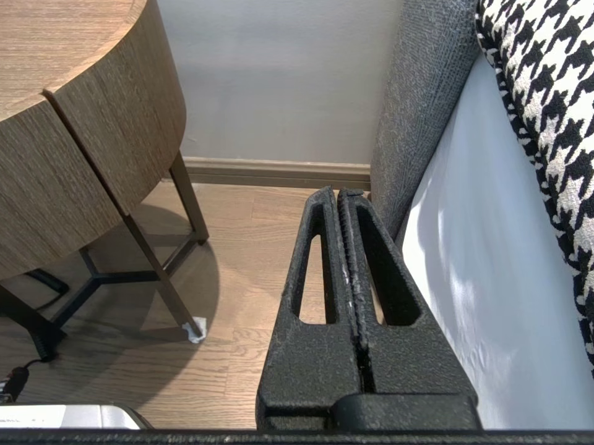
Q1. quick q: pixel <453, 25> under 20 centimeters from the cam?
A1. No

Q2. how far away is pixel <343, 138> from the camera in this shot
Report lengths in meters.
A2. 0.989 meters.

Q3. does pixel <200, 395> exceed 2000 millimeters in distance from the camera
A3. No

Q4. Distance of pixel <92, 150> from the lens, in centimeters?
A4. About 35.5 centimeters from the camera.

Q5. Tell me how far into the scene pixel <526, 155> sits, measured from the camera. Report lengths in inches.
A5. That's 11.3 inches.

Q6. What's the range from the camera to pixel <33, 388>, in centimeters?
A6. Roughly 79.2 centimeters.

